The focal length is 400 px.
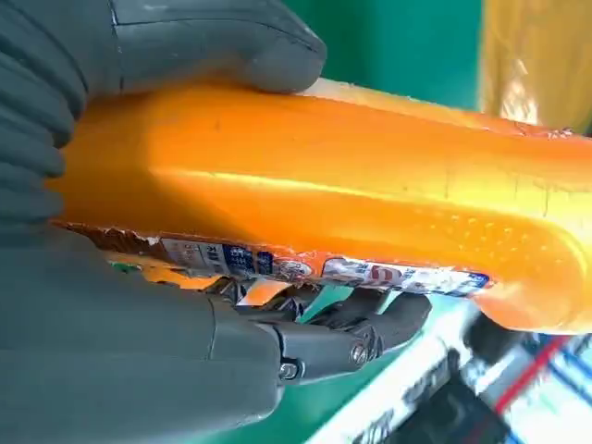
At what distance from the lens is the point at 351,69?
11.93 inches

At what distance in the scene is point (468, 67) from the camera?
380 mm

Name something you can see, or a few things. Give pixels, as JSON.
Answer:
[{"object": "bottle", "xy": [356, 203]}]

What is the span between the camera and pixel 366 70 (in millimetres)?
311

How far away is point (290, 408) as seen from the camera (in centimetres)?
63.0
